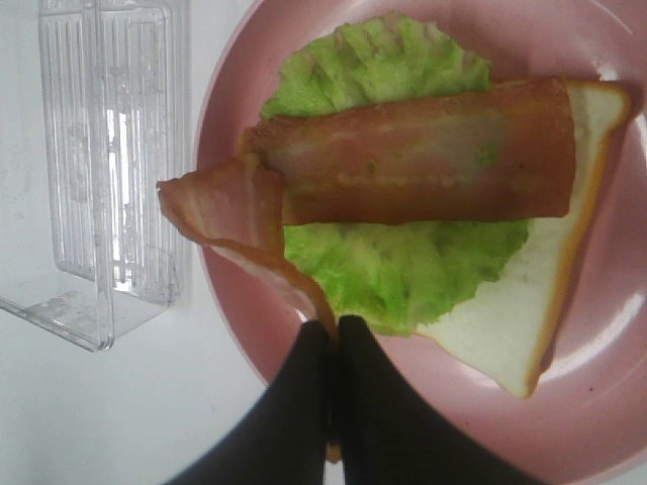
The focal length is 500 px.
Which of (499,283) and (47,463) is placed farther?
(47,463)

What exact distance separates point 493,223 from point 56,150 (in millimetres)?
289

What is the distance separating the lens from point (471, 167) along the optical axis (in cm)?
16.4

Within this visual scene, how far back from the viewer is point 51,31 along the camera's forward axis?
31.5 cm

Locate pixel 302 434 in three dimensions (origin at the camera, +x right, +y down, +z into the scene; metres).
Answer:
(-0.003, 0.030, 0.073)

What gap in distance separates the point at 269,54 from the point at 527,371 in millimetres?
157

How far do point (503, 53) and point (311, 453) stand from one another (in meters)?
0.155

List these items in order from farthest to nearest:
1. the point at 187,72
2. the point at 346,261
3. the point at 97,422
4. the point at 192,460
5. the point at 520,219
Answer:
the point at 97,422
the point at 192,460
the point at 187,72
the point at 346,261
the point at 520,219

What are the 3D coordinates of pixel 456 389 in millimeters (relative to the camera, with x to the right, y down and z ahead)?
(53, 67, 205)

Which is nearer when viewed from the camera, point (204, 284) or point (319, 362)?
point (319, 362)

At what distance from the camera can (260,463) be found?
64 millimetres

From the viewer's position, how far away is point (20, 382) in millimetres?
417

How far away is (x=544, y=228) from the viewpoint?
6.33 inches

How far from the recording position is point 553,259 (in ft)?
0.530

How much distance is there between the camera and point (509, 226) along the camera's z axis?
164mm

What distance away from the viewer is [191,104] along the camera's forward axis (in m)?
0.264

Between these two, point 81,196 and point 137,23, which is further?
point 81,196

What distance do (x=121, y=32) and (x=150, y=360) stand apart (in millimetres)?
196

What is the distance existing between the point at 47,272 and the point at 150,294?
10.7cm

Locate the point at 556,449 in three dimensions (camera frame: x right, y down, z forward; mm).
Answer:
(79, 77, 174)

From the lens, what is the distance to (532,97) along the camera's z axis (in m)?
0.148

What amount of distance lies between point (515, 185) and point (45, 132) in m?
0.305

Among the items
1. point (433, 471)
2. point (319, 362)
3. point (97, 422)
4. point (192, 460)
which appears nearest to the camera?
point (433, 471)
